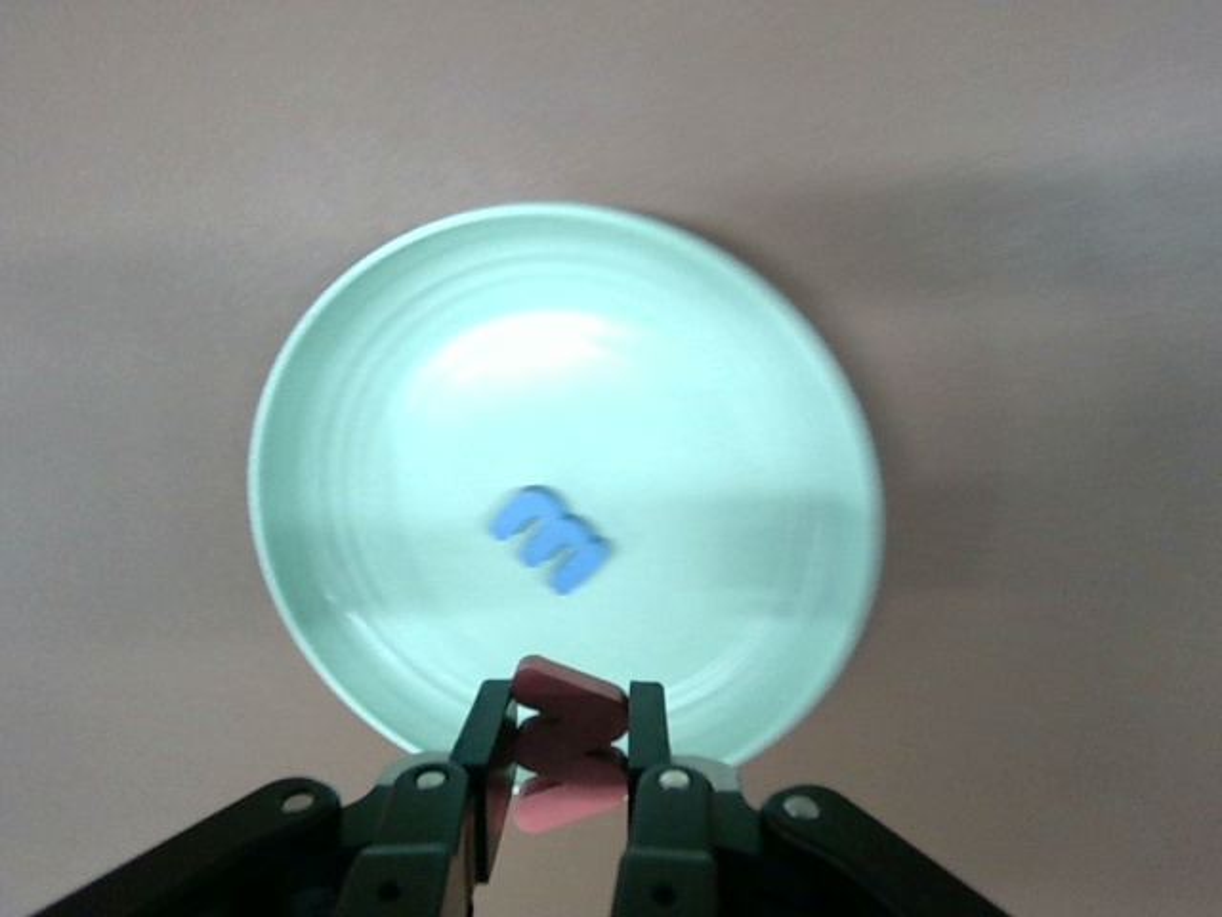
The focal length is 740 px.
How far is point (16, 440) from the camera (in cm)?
27.8
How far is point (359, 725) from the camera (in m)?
0.295
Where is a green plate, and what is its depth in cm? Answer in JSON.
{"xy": [554, 434], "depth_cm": 24.5}
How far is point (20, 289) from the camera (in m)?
0.260
